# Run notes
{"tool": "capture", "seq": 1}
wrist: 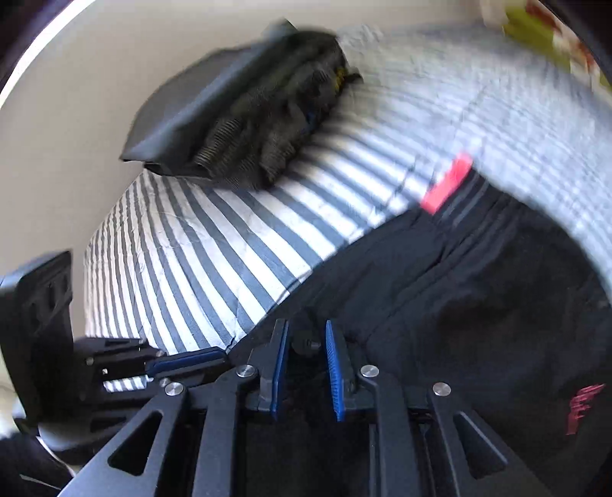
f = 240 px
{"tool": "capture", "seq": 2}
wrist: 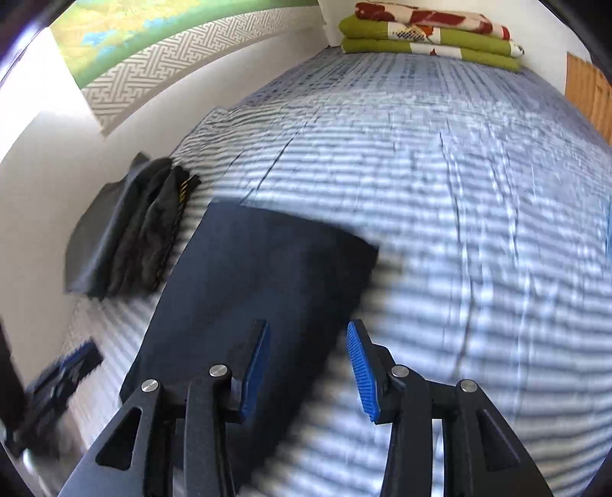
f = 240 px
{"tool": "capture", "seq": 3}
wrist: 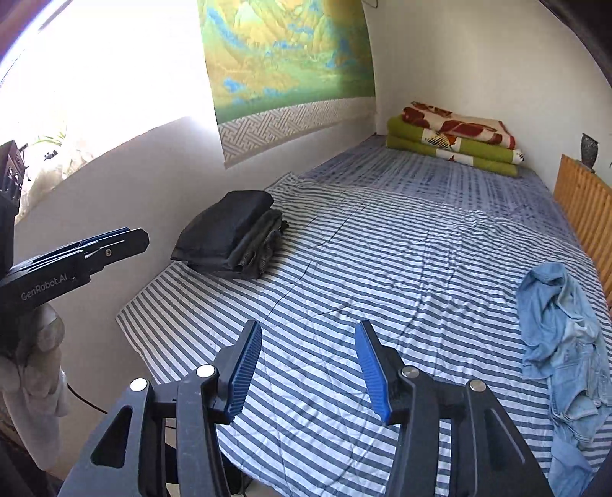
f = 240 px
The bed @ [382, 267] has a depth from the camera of 501 mm.
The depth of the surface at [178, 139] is 515 mm.
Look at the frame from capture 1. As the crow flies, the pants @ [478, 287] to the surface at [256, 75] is 237 mm.
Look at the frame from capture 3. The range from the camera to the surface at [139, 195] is 484 mm.
